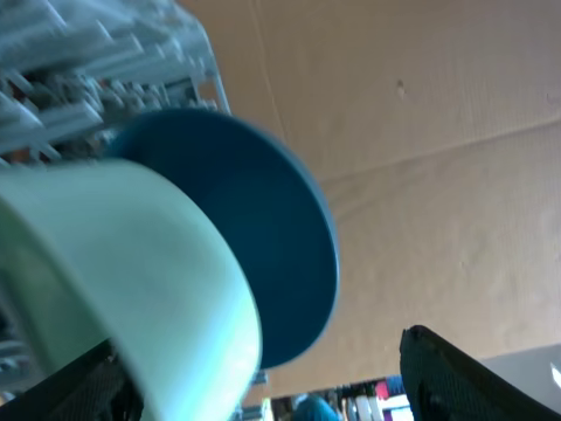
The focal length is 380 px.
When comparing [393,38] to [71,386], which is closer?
[71,386]

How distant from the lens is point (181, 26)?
44.9 centimetres

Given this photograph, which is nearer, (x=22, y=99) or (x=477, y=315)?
(x=22, y=99)

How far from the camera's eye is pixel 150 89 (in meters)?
0.494

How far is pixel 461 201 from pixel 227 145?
0.518 meters

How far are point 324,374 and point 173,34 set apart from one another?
65.5cm

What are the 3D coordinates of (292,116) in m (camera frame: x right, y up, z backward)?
(0.019, 0.152, -0.613)

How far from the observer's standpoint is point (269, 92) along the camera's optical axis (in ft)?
1.977

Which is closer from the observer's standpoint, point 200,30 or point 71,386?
point 71,386

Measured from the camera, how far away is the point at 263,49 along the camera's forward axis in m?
0.585

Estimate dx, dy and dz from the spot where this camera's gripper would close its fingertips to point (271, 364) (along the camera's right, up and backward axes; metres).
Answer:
(-0.004, -0.075, -0.173)

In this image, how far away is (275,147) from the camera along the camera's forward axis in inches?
9.21

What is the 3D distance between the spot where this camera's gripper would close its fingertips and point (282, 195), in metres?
0.157

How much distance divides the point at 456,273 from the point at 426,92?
1.048ft

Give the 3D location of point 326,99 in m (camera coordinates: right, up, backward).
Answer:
(0.073, 0.175, -0.603)

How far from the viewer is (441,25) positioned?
0.565 metres

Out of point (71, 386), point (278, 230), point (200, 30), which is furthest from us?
point (200, 30)

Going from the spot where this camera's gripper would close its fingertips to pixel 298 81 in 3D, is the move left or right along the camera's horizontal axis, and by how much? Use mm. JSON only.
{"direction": "right", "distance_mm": 30}

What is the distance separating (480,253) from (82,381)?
71.8 centimetres

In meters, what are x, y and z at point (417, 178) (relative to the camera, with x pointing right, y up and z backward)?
(0.228, 0.054, -0.634)

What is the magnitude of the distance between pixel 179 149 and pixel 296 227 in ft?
0.328

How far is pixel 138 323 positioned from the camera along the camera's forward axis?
89 mm

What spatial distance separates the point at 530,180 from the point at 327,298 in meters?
0.552

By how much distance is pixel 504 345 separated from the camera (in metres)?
0.721

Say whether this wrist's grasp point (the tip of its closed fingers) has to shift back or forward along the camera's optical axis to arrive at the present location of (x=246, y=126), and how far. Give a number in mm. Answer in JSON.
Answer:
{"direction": "forward", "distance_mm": 146}

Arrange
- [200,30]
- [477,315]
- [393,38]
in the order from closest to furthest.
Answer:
[200,30] < [393,38] < [477,315]

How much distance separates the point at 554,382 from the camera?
11.513 feet
